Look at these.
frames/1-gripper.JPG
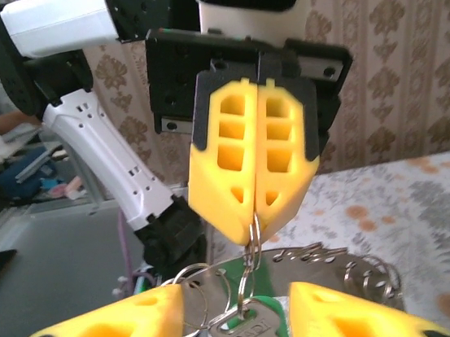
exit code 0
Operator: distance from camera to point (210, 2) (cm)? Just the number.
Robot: 13.3
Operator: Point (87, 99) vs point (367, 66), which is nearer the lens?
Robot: point (87, 99)
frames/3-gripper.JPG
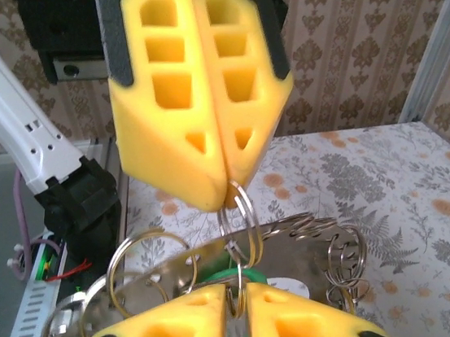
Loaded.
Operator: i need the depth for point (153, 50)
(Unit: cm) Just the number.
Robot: 8.6
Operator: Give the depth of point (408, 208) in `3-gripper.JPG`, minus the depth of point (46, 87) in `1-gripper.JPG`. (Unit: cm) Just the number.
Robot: 15.5
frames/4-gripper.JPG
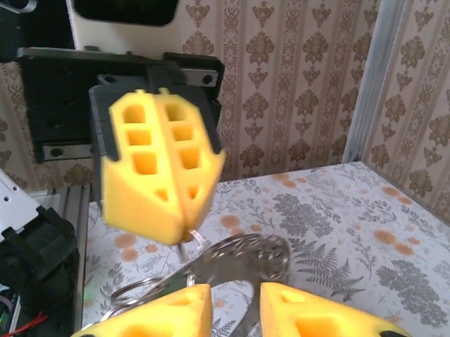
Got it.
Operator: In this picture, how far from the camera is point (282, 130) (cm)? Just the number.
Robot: 84.1
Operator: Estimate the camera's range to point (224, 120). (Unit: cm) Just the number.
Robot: 77.5
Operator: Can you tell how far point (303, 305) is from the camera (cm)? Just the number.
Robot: 7.3
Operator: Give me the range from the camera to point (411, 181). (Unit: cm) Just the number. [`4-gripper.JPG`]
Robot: 77.3
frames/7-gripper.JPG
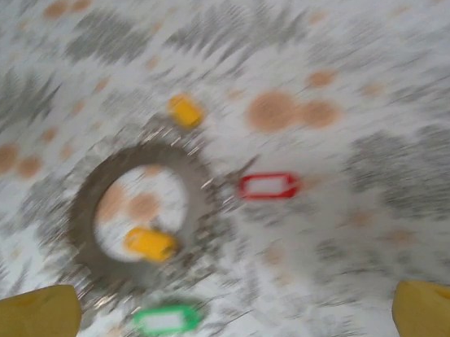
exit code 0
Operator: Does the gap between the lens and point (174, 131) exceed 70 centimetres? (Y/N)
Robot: N
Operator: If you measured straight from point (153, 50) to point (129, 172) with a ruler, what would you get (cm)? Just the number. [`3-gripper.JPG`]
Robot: 3.6
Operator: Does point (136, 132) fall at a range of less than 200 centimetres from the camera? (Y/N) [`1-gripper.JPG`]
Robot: Y
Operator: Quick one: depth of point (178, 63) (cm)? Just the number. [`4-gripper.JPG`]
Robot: 17.6
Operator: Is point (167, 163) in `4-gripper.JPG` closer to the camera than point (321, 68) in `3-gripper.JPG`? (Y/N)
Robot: Y
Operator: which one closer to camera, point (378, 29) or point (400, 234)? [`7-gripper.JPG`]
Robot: point (400, 234)
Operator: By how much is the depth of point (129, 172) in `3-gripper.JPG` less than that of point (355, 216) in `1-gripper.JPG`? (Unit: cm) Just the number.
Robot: 47.0
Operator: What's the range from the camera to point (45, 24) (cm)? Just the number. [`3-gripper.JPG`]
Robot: 11.3
